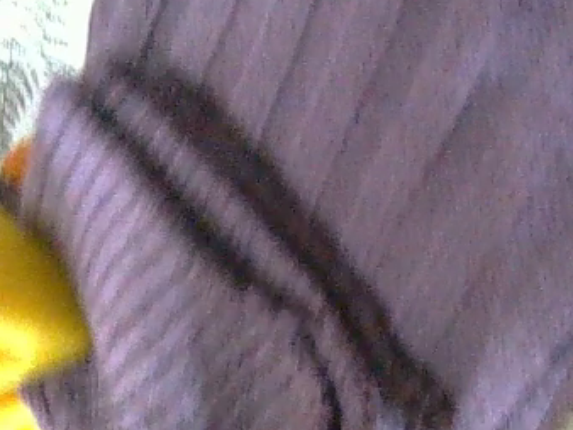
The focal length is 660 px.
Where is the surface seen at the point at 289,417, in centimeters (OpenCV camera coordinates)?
(0.0, 2.7, 8.7)

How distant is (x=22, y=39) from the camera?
0.436 feet

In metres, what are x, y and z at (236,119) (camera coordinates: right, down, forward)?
(-0.007, -0.014, 0.101)

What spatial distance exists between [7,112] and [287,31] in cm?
7.1

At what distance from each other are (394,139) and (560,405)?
0.138ft

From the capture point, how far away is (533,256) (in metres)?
0.08

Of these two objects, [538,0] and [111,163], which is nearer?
[538,0]

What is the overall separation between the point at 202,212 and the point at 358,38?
0.03m

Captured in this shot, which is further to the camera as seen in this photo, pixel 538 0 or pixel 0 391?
pixel 0 391

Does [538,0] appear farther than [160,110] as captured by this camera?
No

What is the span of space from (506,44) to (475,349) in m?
0.04

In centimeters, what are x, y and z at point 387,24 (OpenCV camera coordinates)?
(1.3, -2.4, 8.6)

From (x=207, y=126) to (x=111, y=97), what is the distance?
0.01 m

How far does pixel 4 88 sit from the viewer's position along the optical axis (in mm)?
139

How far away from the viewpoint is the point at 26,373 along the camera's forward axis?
9.7 cm

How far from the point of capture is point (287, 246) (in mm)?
90

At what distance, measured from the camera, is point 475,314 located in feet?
0.27

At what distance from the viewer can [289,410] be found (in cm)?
8.7

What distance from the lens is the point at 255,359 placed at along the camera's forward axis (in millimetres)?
89

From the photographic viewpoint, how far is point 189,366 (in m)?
0.09

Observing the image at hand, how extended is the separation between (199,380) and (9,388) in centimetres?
2.9
